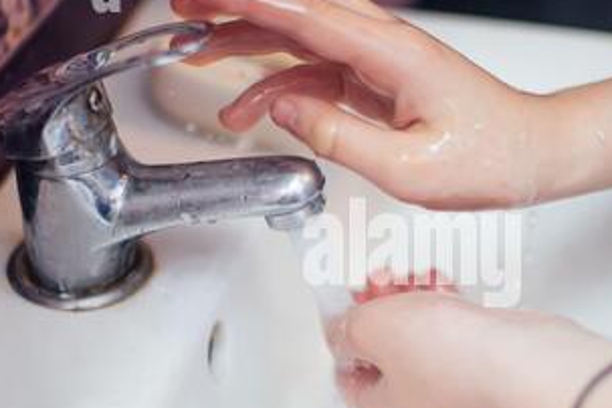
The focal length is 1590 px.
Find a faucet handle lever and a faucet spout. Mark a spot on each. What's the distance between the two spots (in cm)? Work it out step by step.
Faucet handle lever: pixel (87, 73), depth: about 62.7 cm
Faucet spout: pixel (114, 184), depth: about 68.2 cm
Difference across the image: about 4.1 cm
Depth difference = 68.2 - 62.7 = 5.5 cm
Total distance = sqrt(difference across the image^2 + depth difference^2) = sqrt(4.1^2 + 5.5^2) = 6.9 cm
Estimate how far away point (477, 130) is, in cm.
68.5
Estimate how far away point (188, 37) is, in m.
0.63
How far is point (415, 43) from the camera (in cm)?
66.1
